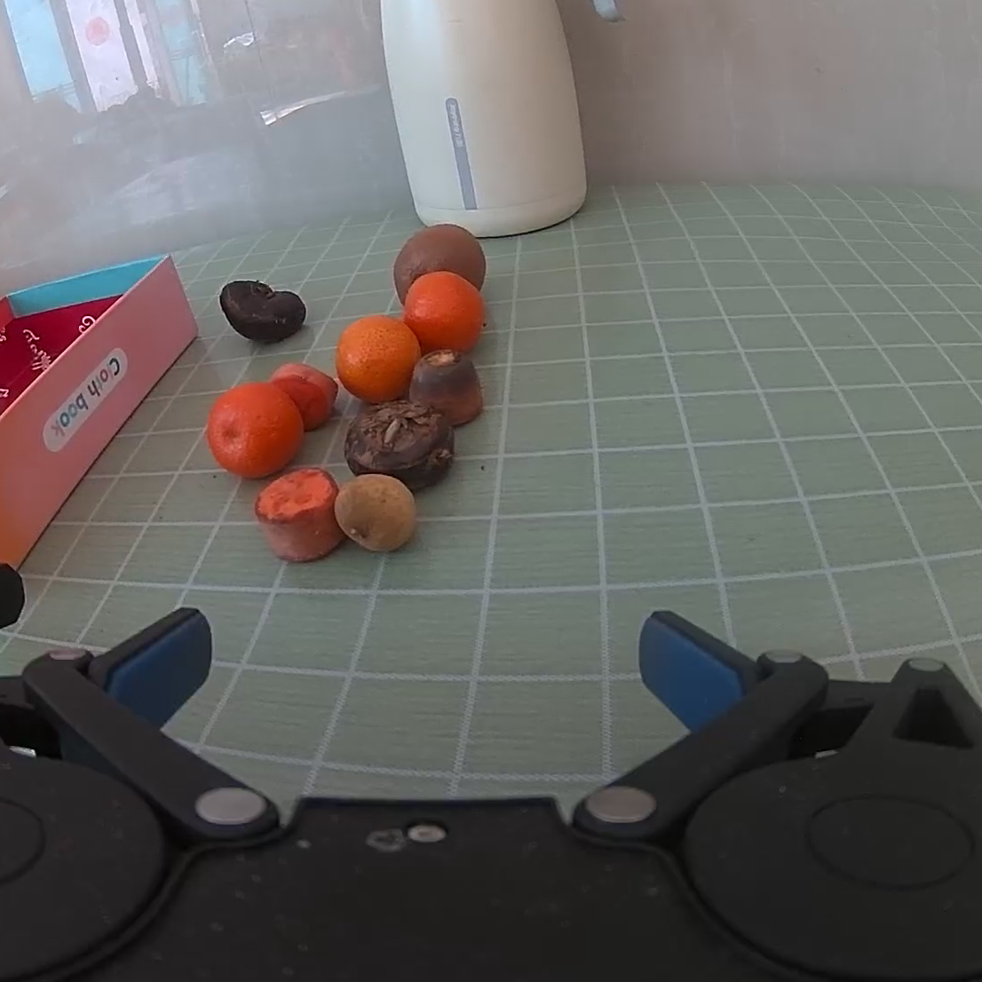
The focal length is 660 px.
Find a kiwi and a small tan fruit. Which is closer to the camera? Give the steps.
Kiwi: pixel (439, 262), depth ≈ 31.9 cm
Small tan fruit: pixel (375, 512), depth ≈ 21.0 cm
Comparison: 21.0 < 31.9
Answer: small tan fruit
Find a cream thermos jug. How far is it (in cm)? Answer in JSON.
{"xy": [484, 71], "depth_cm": 35.7}
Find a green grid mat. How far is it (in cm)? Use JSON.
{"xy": [755, 435], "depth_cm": 23.1}
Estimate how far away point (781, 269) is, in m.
0.330
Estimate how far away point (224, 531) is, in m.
0.248
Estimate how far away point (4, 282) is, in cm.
66.0
